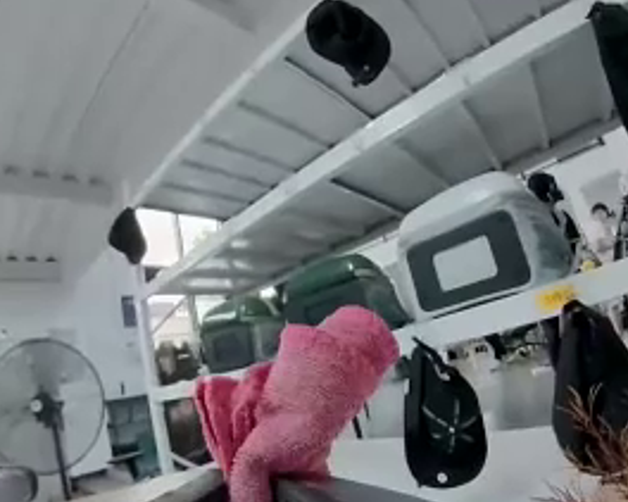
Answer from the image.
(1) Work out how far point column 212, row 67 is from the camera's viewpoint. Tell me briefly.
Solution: Estimated at 2.14 m.
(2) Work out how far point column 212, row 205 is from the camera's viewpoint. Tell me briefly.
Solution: Estimated at 1.73 m.
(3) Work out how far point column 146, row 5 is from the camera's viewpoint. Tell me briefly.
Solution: Estimated at 1.59 m.
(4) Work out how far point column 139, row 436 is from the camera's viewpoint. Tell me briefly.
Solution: Estimated at 3.68 m.
